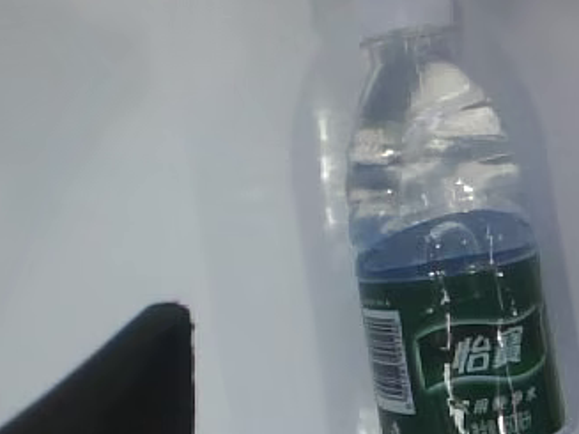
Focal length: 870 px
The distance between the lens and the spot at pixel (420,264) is 26.4 cm.
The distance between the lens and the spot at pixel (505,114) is 31.0 cm.
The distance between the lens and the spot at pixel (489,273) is 26.0 cm.
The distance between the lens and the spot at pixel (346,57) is 31.2 cm.
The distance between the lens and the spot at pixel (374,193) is 28.7 cm.
